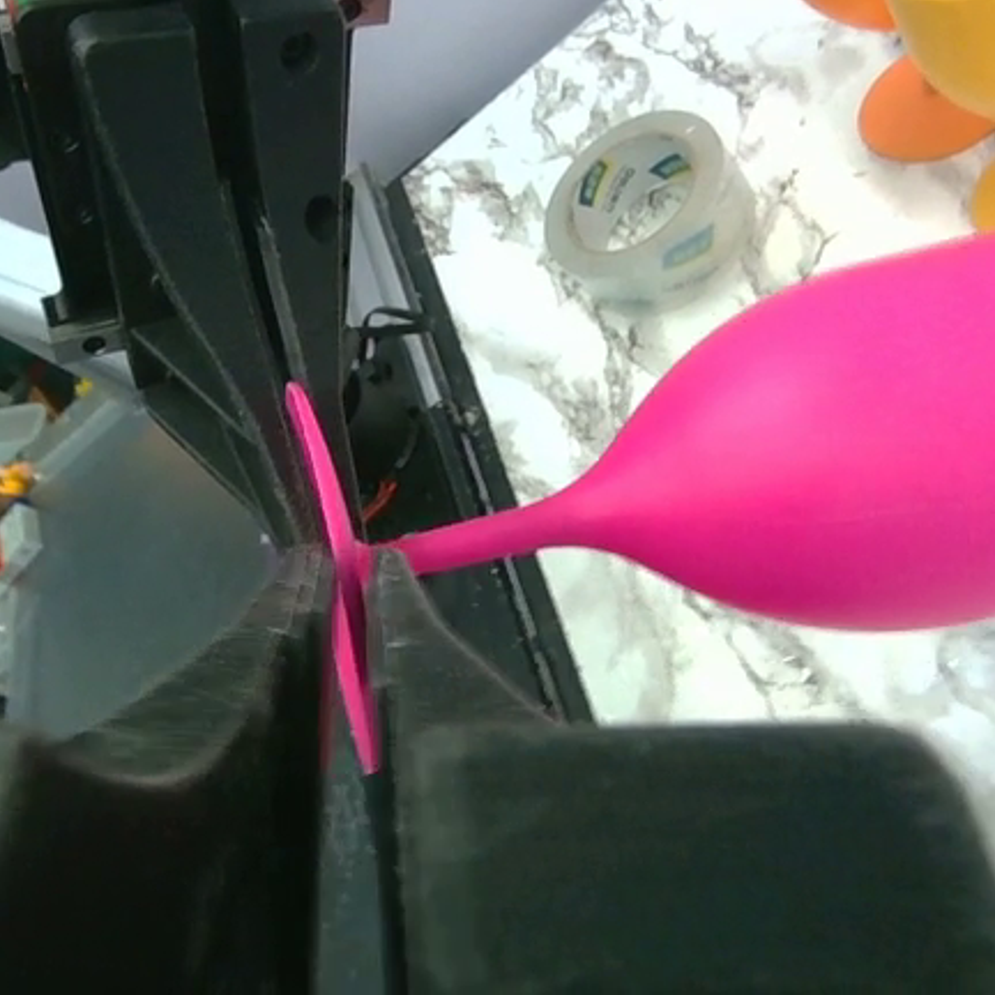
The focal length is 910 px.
Would the tape roll be in the half of this photo touching the neighbouring image if the neighbour went on the left? No
Which direction of camera yaw, right or left, would take the tape roll farther from the middle of the image? Left
